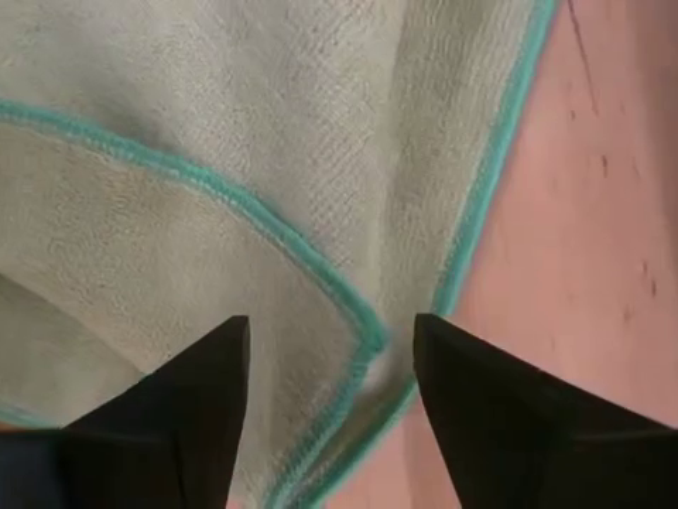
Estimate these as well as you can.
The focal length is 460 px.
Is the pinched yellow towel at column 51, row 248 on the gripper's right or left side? Should be left.
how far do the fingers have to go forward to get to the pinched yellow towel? Around 0.047 m forward.
